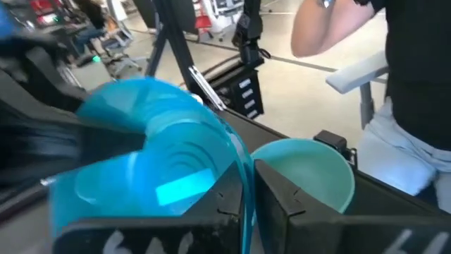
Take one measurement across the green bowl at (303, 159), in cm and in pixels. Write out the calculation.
Real span ~ 13.5 cm
Opposite edges: (275, 142), (353, 192)
Span in pixels = sqrt((353 - 275)**2 + (192 - 142)**2) = 93 px
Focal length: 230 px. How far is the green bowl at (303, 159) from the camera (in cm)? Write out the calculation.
Depth = focal length * real span / span in pixels = 230 * 13.5 / 93 = 33.4 cm
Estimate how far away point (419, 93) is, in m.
0.50
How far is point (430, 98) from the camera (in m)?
0.48
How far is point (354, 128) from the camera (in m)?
1.53
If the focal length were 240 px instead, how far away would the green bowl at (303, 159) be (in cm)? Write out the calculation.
Depth = focal length * real span / span in pixels = 240 * 13.5 / 93 = 34.8 cm
